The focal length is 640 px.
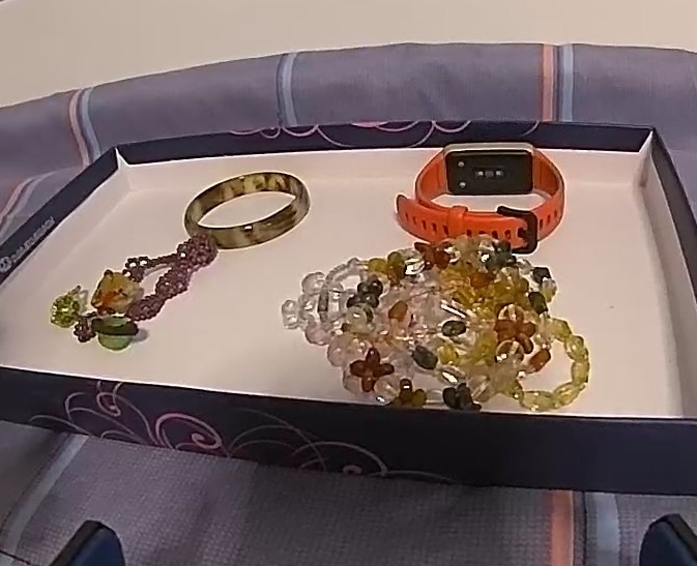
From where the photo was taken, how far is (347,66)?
1.277 ft

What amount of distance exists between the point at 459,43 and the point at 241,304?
0.227 metres

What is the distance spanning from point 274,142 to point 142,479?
0.201 metres

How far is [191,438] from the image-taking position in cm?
18.9

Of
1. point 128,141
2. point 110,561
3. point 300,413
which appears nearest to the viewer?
point 110,561

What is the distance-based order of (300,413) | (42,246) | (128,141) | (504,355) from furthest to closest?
(128,141)
(42,246)
(504,355)
(300,413)

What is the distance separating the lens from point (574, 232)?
262mm

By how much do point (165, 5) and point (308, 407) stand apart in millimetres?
358

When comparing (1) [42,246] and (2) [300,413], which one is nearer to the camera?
(2) [300,413]

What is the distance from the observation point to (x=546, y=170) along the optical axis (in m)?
0.277

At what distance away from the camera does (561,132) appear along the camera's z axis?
289 millimetres

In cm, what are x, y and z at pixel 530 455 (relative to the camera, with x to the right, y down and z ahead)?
(4.7, 4.4, 15.4)

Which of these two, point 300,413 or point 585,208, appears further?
point 585,208

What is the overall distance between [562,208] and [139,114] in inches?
12.33

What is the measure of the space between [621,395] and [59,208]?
28.7 centimetres

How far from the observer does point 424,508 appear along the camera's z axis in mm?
165

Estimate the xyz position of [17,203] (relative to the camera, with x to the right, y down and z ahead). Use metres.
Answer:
(-0.222, -0.057, 0.384)

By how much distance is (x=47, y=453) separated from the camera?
0.203 m

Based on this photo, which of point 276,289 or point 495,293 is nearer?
point 495,293

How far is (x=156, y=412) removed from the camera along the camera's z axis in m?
0.185

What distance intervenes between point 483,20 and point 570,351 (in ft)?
0.823

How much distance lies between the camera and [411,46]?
38.3 cm

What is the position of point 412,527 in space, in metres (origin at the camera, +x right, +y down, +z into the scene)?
(0.017, 0.065, 0.161)
